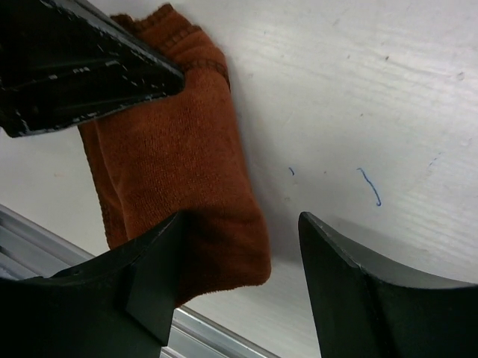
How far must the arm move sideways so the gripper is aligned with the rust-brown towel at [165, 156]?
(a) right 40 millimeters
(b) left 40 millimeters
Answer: b
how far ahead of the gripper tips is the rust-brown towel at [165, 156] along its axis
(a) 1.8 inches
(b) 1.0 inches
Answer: b
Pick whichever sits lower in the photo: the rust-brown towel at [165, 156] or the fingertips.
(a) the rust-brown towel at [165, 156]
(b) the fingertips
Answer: b
